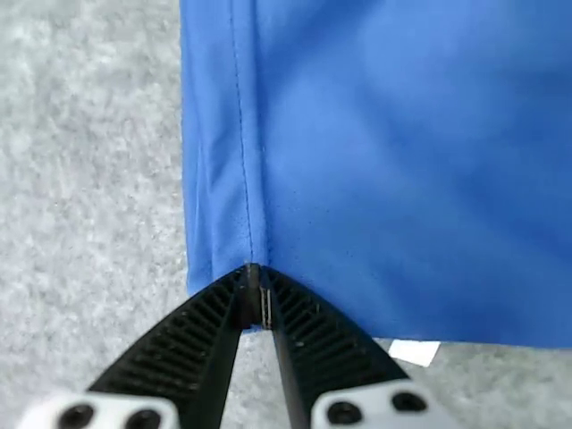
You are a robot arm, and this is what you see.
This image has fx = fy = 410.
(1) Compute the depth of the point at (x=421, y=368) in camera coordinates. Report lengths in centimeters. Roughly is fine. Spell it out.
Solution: Thirteen centimetres
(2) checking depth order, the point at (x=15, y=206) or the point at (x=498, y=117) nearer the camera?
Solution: The point at (x=498, y=117)
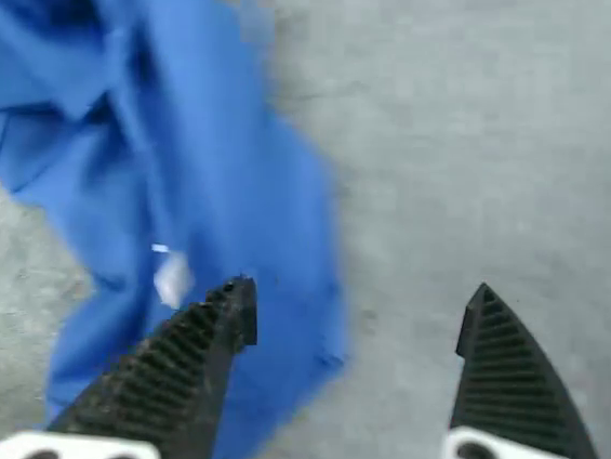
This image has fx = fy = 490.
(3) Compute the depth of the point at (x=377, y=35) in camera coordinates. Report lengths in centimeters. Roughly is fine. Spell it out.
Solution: Twenty-two centimetres
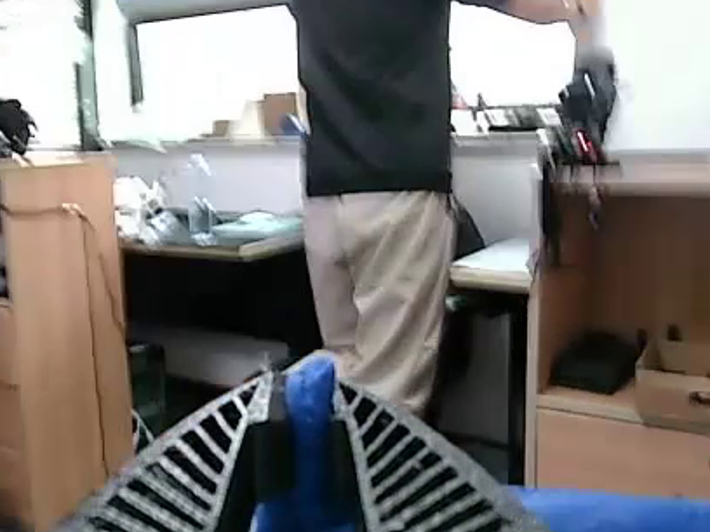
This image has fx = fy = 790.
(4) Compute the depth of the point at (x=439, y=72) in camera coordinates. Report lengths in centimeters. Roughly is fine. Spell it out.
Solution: One hundred seventeen centimetres
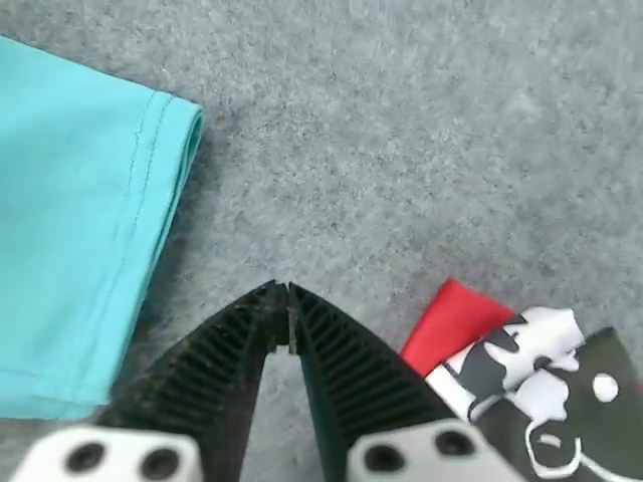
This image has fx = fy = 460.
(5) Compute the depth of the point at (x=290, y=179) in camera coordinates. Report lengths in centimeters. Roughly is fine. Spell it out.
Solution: Twenty-one centimetres
